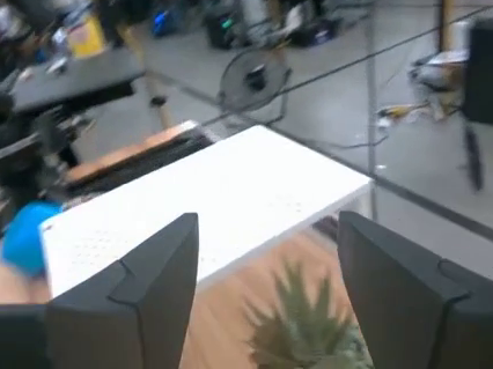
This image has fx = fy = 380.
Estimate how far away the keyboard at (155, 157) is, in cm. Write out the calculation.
Physical span ~ 30.6 cm
Edges: (73, 195), (204, 135)
Span in pixels = sqrt((204 - 73)**2 + (195 - 135)**2) = 144 px
Depth = focal length * physical span / span in pixels = 380 * 30.6 / 144 = 80.8 cm
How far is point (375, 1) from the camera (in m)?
5.925
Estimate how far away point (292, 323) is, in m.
0.302
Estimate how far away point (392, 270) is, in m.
0.075
